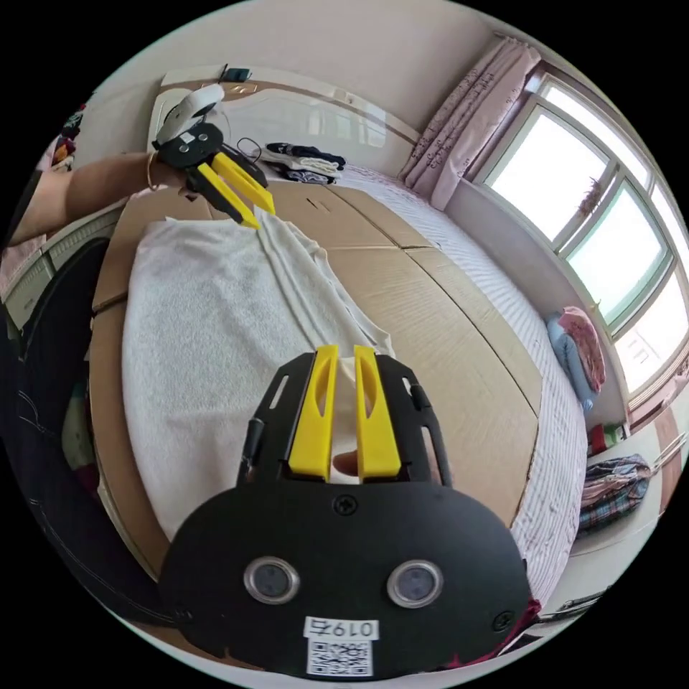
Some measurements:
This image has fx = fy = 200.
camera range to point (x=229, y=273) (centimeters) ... 33.9
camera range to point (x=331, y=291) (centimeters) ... 40.0
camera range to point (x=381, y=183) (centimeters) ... 143.4
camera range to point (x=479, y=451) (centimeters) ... 34.2
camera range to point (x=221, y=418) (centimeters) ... 22.2
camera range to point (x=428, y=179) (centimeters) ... 171.9
